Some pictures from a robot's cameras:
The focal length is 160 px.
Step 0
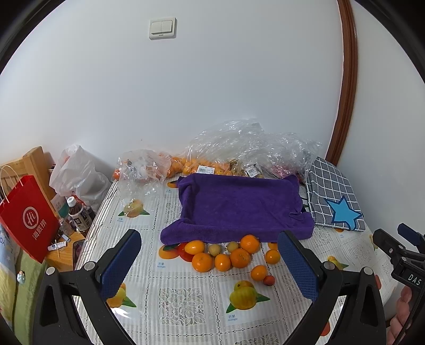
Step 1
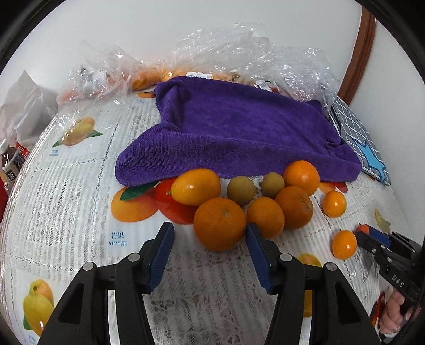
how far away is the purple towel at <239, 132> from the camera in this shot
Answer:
Roughly 22.0 cm.
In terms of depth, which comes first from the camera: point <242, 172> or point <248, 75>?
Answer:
Point <242, 172>.
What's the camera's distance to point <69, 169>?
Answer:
Roughly 13.9 cm.
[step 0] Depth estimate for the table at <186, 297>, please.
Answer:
Roughly 24.1 cm.
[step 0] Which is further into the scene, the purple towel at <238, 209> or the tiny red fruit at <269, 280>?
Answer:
The purple towel.
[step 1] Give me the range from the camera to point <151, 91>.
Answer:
Roughly 28.1 cm.
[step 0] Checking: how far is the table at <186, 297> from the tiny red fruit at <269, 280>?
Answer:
Roughly 16.0 cm.
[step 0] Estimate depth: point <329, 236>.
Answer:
Roughly 35.4 cm.
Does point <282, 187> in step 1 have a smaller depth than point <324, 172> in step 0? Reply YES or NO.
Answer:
YES.
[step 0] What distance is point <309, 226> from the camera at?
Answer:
Roughly 35.7 cm.
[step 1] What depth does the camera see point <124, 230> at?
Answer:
Roughly 11.6 cm.
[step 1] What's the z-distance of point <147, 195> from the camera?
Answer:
Roughly 13.9 cm.
